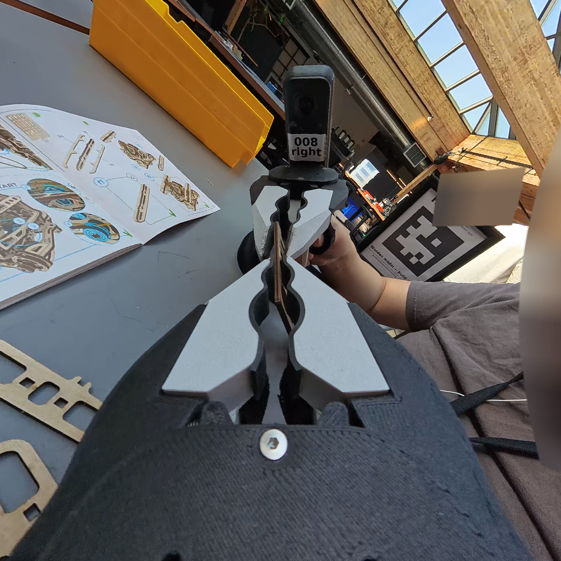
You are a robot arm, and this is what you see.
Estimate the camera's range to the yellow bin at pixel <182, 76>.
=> 368 mm
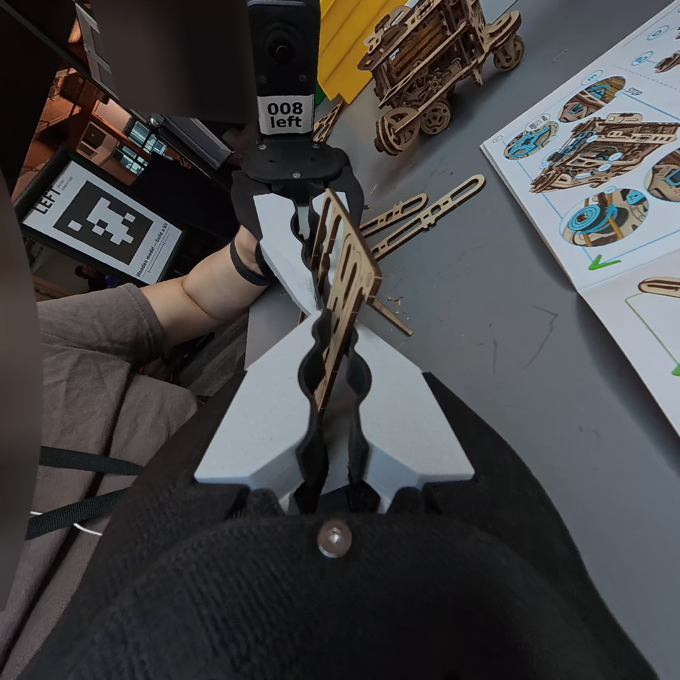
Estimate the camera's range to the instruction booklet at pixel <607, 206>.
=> 132 mm
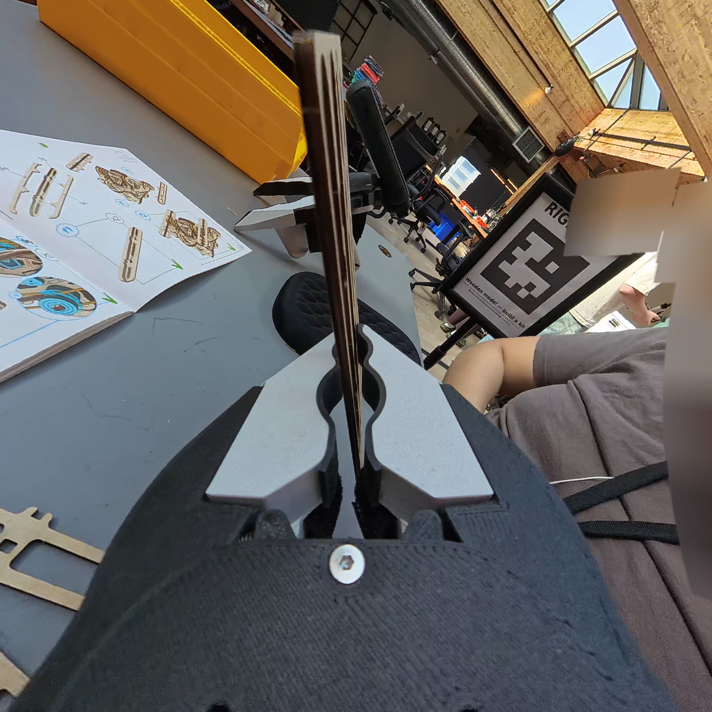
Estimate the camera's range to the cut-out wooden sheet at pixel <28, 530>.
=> 107 mm
